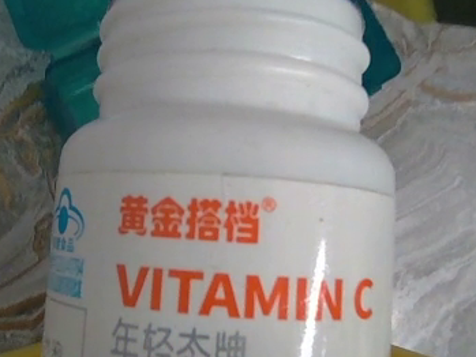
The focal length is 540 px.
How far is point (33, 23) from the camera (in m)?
0.10
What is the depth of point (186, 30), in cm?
6.1
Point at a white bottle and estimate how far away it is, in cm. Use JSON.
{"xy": [221, 281], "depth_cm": 5.5}
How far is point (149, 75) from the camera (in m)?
0.06
